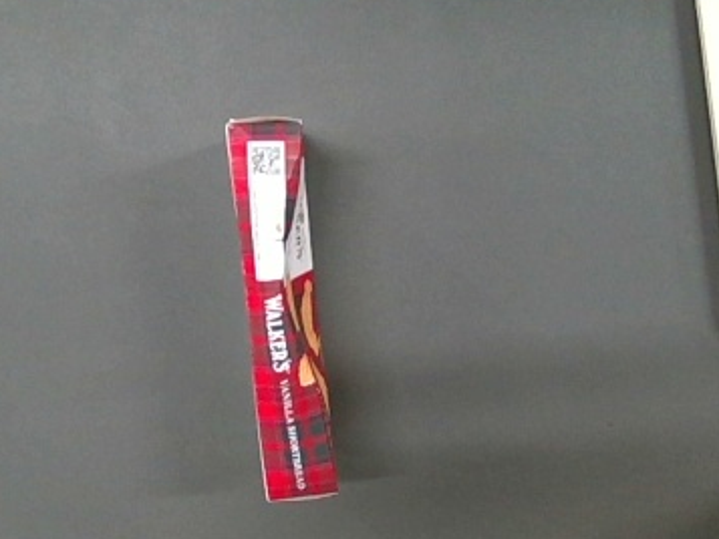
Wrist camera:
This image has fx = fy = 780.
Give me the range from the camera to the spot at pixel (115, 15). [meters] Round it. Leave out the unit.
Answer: 0.50
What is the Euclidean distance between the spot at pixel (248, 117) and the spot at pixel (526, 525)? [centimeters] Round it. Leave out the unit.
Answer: 34
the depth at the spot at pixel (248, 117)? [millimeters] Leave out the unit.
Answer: 511
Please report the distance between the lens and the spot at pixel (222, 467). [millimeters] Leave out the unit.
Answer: 533
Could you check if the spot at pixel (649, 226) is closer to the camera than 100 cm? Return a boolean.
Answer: True
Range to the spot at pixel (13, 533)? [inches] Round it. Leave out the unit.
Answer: 21
